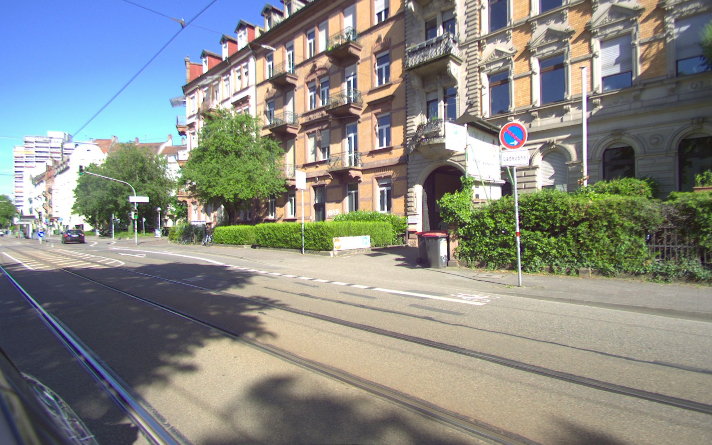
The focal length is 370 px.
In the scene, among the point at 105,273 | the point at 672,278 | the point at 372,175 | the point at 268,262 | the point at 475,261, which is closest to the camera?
the point at 672,278

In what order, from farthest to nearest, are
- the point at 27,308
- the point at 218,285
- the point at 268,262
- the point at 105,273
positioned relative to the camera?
the point at 268,262
the point at 105,273
the point at 218,285
the point at 27,308

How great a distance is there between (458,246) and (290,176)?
18.4m

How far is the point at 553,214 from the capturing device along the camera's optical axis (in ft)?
31.1

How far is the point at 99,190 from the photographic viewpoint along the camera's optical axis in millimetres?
48228

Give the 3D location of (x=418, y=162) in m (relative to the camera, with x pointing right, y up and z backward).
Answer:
(3.58, 3.00, -19.41)

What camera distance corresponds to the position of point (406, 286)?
9628 millimetres

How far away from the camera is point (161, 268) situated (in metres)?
14.6

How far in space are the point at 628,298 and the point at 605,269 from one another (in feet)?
6.67

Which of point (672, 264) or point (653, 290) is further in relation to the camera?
point (672, 264)

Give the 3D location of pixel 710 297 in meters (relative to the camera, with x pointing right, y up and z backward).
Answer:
(6.54, -1.35, -6.72)

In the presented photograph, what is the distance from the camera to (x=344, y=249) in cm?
1644

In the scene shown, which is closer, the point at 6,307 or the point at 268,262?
the point at 6,307

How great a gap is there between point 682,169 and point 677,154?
58 centimetres

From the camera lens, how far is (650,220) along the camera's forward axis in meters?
8.26

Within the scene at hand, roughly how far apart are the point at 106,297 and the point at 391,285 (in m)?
6.80

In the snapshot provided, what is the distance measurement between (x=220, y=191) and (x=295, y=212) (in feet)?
21.8

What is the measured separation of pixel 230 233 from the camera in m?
23.0

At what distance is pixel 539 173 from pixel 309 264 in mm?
10306

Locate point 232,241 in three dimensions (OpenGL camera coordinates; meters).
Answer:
(-7.30, -1.22, -22.85)

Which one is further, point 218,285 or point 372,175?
point 372,175

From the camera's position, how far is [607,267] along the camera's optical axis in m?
8.81

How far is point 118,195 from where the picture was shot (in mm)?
49192
